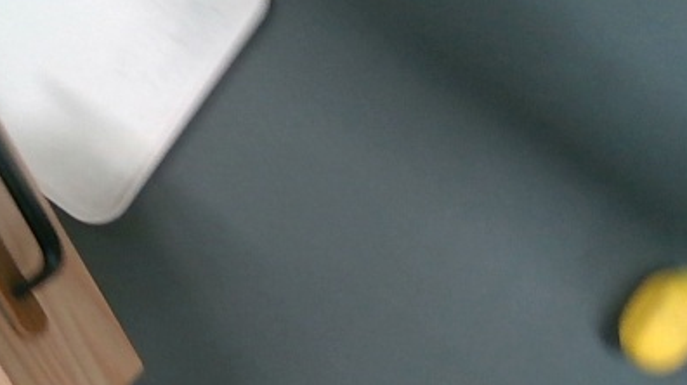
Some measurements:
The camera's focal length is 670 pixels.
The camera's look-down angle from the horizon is 85°.
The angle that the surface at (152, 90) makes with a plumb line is 90°.
